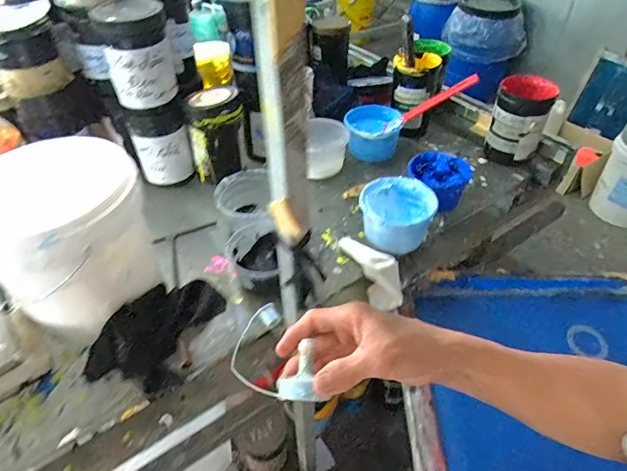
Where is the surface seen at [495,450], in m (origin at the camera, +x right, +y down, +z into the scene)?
(0.269, 0.317, 0.631)

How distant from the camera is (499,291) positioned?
0.821 metres

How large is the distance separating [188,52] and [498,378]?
2.655 feet

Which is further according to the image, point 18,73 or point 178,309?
point 18,73

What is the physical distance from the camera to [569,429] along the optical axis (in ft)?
1.264

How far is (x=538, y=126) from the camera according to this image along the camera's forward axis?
81.4 centimetres

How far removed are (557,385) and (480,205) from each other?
0.528 m

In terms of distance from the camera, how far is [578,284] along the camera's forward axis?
78.9 cm

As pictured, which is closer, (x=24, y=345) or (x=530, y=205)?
(x=24, y=345)

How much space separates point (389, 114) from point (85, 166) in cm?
62.8

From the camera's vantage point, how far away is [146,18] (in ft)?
2.187

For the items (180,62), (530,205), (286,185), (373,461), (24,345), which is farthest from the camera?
(373,461)

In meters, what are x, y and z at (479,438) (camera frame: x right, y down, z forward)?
(0.248, 0.304, 0.639)

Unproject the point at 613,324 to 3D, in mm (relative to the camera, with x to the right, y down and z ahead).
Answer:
(544, 161, 774)

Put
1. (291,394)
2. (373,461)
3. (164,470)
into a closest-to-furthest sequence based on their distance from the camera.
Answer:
(291,394)
(164,470)
(373,461)

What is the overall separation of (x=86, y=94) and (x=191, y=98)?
20.9 cm

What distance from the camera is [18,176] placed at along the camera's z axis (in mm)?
531

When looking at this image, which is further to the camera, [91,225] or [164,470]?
[164,470]

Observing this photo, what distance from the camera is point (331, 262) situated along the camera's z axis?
736 mm

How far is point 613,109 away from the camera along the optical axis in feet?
7.535

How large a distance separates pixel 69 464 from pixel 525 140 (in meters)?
0.923

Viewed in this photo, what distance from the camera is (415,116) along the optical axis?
0.958 meters

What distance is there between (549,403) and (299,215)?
0.289 meters
